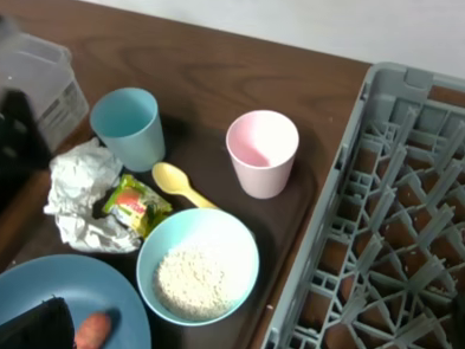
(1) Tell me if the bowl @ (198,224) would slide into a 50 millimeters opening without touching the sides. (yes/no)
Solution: No
